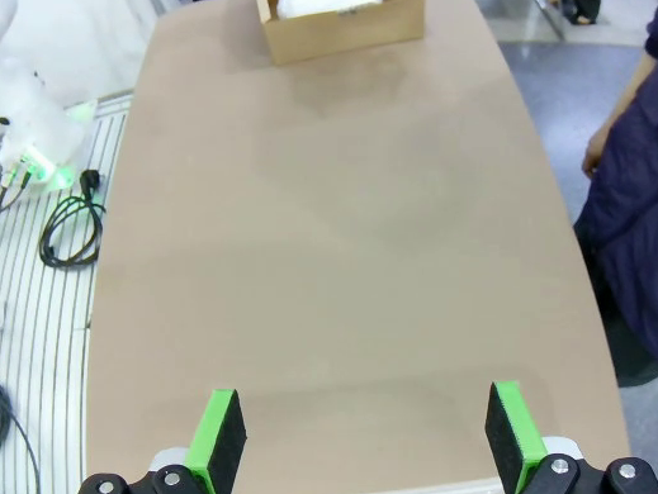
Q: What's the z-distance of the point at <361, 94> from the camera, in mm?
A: Roughly 631 millimetres.
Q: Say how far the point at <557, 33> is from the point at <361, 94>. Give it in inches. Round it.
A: Best guess: 74 inches.
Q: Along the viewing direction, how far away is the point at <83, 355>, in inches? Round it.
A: That's 26 inches.
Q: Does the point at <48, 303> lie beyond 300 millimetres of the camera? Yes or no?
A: Yes.
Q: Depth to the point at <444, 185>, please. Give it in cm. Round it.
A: It's about 54 centimetres away.
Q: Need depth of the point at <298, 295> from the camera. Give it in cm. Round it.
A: The point at <298, 295> sits about 50 centimetres away.
